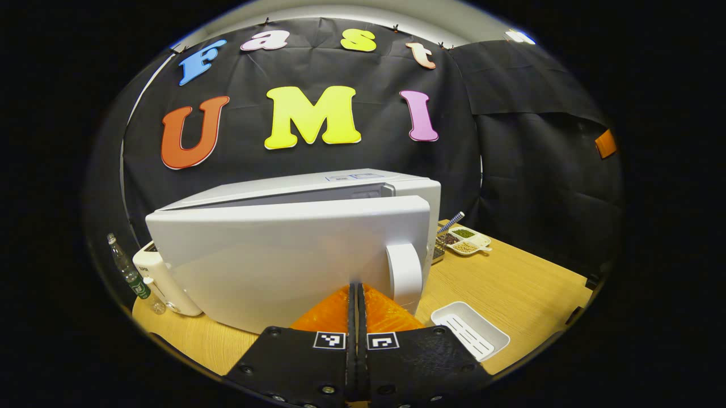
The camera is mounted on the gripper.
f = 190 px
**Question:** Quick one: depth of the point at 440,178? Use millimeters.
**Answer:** 758

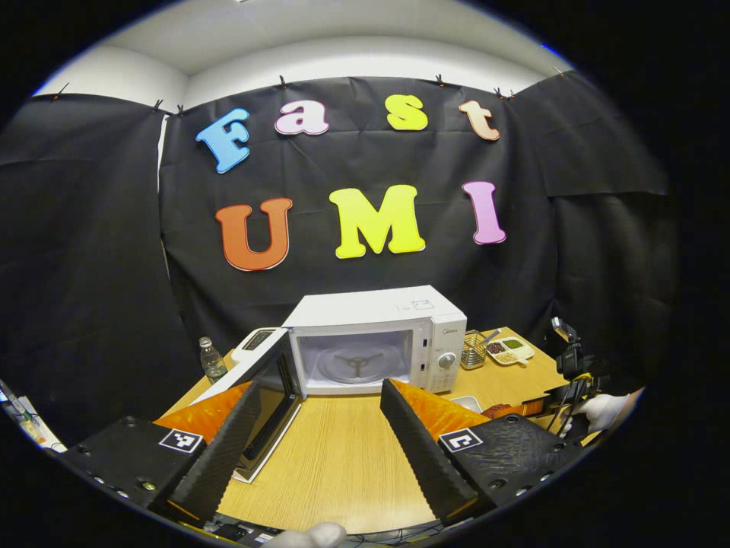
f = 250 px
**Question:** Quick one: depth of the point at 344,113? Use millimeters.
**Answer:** 808

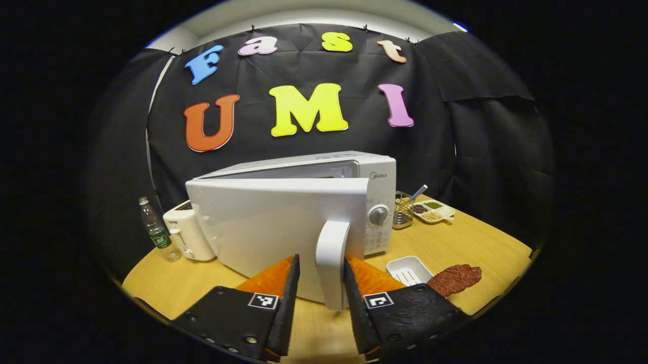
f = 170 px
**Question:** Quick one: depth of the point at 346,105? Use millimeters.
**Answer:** 674

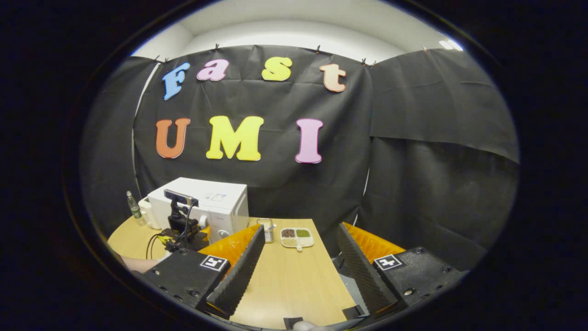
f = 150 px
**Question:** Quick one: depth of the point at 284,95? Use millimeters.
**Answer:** 841

